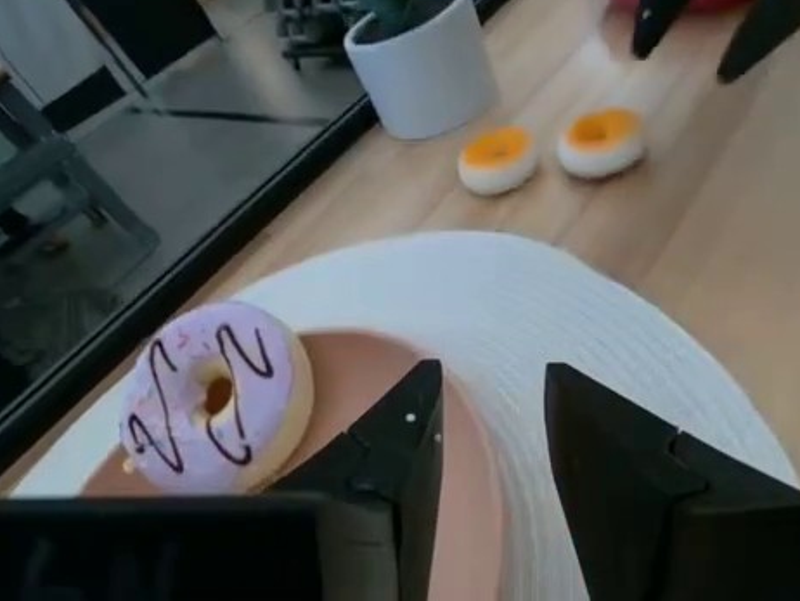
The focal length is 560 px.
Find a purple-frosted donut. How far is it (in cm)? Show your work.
Location: (219, 402)
Edges: (127, 397), (310, 397)
Apparent size = 310 - 127 = 183 px
Physical size: about 7.7 cm
Depth = focal length * physical size / apparent size = 560 * 7.7 / 183 = 23.6 cm
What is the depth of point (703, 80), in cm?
33.8
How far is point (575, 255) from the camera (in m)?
0.27
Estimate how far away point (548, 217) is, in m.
0.30
